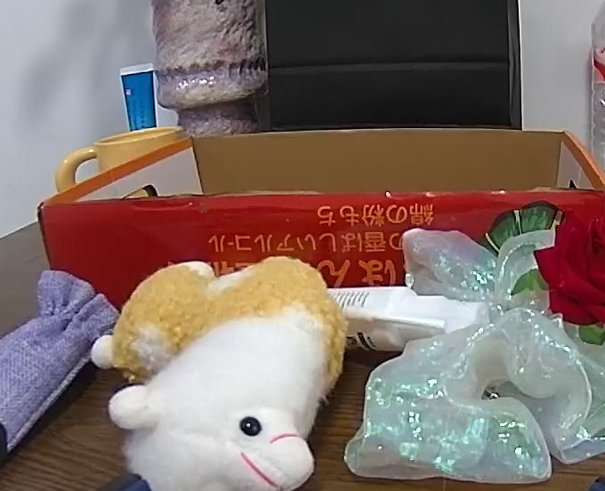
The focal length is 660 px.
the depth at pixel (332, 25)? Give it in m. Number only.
0.645
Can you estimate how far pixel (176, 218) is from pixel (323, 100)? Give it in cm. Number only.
35.1
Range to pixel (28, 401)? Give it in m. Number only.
0.266
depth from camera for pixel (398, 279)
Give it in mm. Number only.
338
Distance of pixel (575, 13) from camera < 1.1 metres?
Yes
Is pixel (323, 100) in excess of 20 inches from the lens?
Yes
